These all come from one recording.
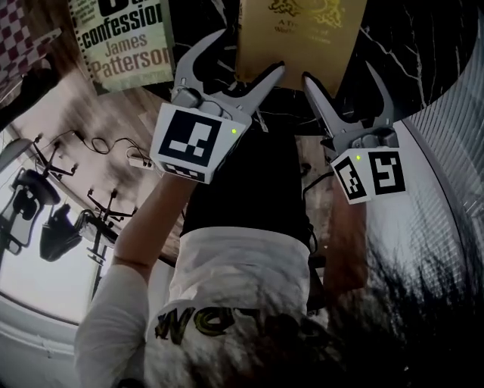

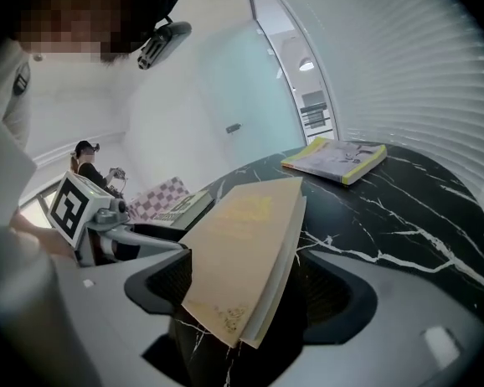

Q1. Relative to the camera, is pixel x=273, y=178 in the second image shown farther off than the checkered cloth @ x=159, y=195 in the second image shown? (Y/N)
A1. N

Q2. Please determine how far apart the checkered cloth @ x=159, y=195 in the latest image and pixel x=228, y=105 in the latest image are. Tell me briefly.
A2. I'd say 129cm.

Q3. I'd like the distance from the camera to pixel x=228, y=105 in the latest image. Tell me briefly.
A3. Close to 135cm.

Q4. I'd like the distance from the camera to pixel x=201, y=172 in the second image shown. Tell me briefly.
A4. Roughly 185cm from the viewpoint.

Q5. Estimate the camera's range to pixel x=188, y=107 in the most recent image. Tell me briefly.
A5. The camera is 144cm from pixel x=188, y=107 in the most recent image.

